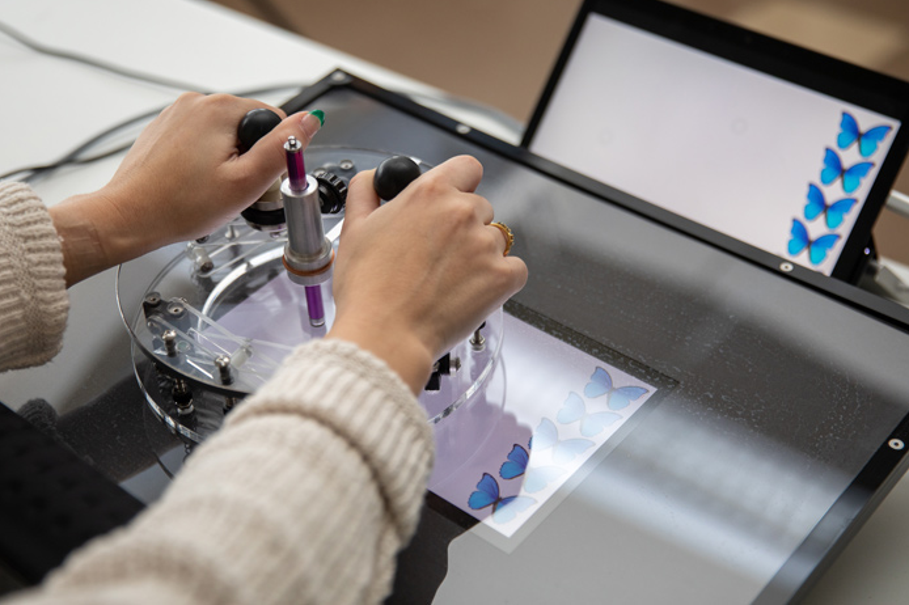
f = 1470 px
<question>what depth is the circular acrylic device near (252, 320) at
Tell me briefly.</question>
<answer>The depth of the circular acrylic device near (252, 320) is 931 mm.</answer>
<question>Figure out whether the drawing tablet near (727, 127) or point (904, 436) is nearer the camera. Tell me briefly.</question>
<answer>Of the drawing tablet near (727, 127) and point (904, 436), the one nearer the lens is point (904, 436).</answer>
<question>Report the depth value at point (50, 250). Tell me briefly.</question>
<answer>The distance from the camera to point (50, 250) is 871 mm.</answer>
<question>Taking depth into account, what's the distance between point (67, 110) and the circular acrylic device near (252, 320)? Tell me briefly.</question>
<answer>The Euclidean distance from point (67, 110) to the circular acrylic device near (252, 320) measures 418 mm.</answer>
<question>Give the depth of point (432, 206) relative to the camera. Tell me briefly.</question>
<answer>The camera sees point (432, 206) at a depth of 853 mm.</answer>
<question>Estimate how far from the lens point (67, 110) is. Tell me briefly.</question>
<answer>The estimated depth of point (67, 110) from the camera is 1260 mm.</answer>
